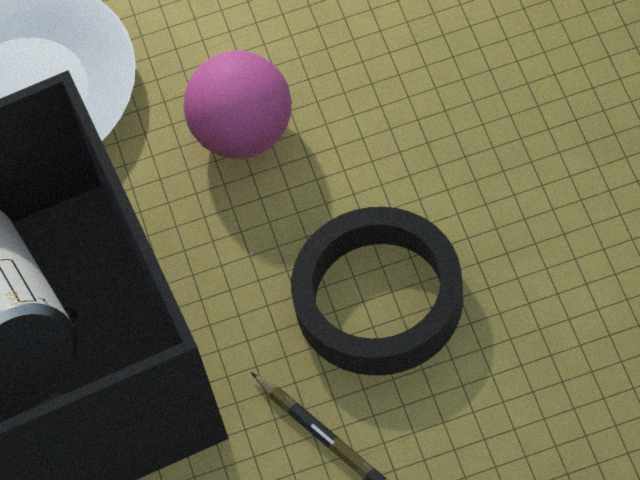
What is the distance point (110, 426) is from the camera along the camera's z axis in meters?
1.145

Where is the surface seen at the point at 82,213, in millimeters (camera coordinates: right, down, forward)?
(-147, -16, 1300)

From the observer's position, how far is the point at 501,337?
123.2 cm

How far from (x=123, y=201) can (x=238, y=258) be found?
5.19 inches

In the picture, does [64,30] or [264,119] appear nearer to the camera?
[264,119]

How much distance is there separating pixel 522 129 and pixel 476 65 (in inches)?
2.22

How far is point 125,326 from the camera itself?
125.8 centimetres

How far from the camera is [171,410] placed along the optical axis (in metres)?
1.159

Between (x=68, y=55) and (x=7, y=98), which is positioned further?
(x=68, y=55)

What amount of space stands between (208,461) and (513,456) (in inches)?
6.92

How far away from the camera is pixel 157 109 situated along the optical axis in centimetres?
133.6

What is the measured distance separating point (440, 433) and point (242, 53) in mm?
264

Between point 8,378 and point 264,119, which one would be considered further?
point 264,119

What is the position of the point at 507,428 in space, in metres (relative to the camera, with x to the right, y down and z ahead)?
(0.108, 0.108, 1.203)

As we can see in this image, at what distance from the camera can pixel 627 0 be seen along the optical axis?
4.397 feet

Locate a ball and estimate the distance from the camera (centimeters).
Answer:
(237, 104), 125.8 centimeters

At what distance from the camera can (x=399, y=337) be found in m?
1.212

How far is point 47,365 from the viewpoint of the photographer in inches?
46.47
